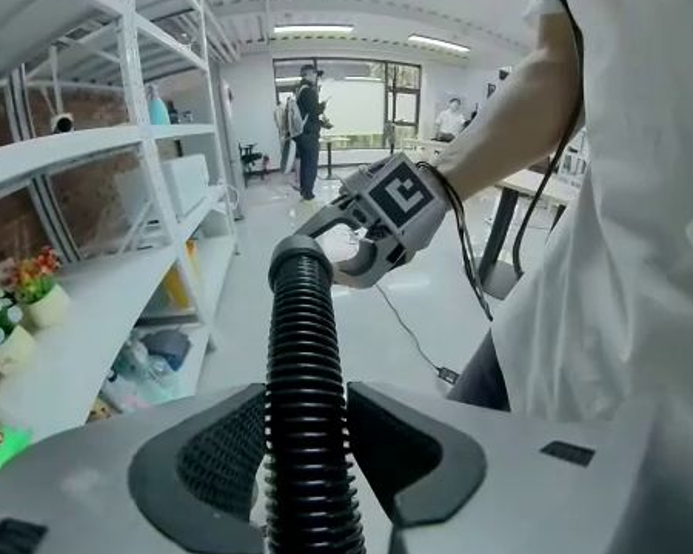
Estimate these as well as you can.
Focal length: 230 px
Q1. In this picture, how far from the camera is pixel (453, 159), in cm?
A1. 21.7 centimeters.

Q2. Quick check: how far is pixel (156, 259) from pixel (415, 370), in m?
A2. 1.144 meters.

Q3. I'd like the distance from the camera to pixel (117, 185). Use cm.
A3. 66.3 centimeters.

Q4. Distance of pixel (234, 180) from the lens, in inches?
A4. 85.6 inches.

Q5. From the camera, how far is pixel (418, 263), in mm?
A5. 1797 millimeters.

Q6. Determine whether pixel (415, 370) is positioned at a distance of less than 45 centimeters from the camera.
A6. No.

